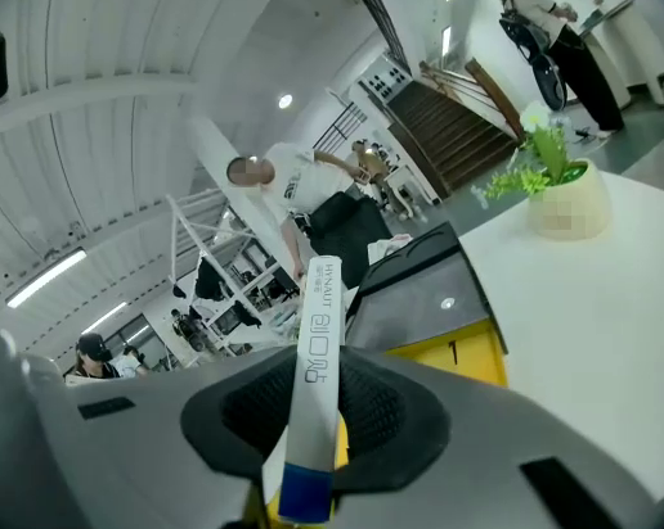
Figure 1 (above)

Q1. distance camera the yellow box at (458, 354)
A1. 19 centimetres

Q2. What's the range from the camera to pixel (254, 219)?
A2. 153 centimetres

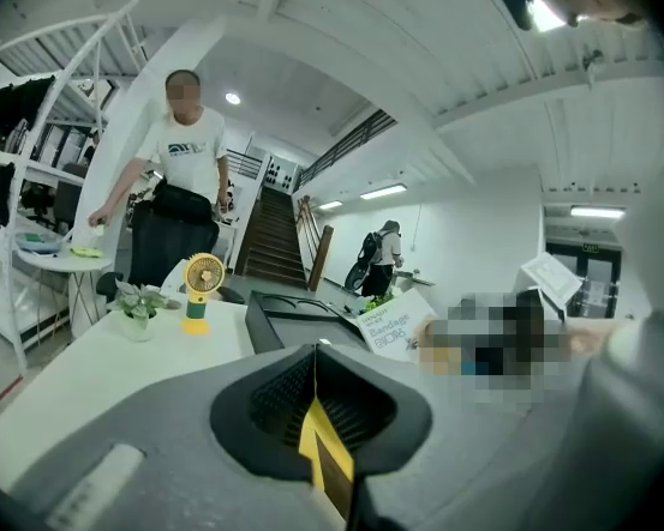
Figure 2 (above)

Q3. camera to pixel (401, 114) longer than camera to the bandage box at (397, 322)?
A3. yes

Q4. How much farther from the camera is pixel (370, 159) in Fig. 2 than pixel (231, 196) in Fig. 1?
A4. 123 centimetres

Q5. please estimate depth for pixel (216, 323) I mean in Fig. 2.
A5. 35 centimetres

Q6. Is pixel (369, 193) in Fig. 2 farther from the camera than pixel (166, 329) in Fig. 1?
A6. no

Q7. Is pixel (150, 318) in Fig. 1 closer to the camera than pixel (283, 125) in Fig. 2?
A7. yes

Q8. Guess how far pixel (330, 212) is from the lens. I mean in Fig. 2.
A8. 607 centimetres

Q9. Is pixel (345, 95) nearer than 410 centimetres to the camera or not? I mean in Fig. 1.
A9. no

